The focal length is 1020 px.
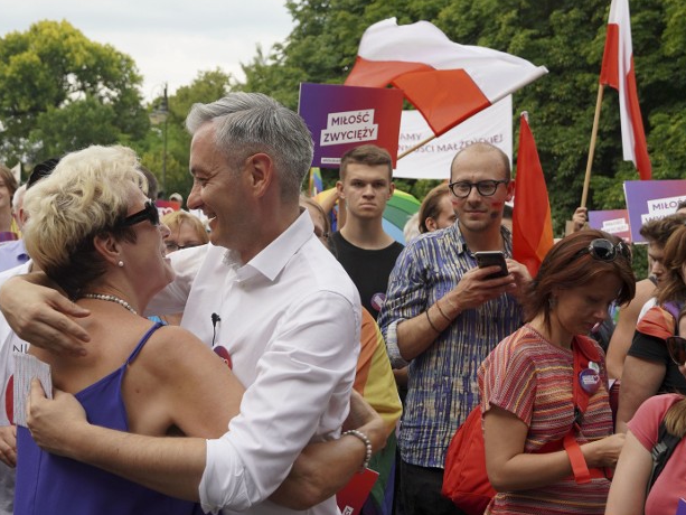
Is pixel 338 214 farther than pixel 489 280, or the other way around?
pixel 338 214

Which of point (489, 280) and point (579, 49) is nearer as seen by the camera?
point (489, 280)

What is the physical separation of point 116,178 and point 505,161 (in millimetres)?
2500

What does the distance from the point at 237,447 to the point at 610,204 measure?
1920cm

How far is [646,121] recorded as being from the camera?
21819 millimetres

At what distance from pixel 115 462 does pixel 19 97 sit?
226ft

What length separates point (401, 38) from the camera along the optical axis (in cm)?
800

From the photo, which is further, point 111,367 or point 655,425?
point 655,425

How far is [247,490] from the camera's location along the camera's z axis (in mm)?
2226

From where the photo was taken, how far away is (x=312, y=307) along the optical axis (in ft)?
7.96

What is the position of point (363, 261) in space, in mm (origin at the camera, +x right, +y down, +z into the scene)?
(121, 23, 6151)

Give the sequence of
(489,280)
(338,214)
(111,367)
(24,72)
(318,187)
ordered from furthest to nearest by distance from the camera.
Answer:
(24,72)
(318,187)
(338,214)
(489,280)
(111,367)

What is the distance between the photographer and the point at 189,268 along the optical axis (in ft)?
10.5

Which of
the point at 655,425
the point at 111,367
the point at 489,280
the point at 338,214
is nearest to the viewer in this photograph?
the point at 111,367

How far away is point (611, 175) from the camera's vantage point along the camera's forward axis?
2273cm

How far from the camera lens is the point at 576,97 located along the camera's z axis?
2281cm

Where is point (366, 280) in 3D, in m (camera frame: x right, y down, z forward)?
(0.14, 0.14, 6.08)

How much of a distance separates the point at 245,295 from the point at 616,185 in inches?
746

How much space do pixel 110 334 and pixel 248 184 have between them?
0.53m

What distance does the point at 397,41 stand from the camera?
26.3 ft

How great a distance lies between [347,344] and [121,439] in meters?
0.57

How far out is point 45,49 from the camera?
224ft

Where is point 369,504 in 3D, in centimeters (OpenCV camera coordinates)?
(11, 101, 422)
